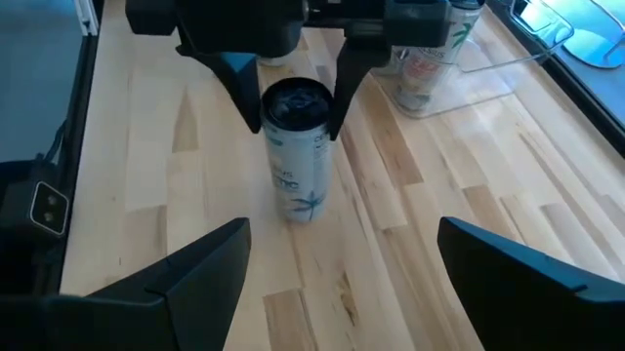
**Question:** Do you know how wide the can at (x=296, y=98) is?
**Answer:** Something like 2.0 inches.

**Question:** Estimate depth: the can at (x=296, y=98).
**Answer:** 9.2 inches, roughly.

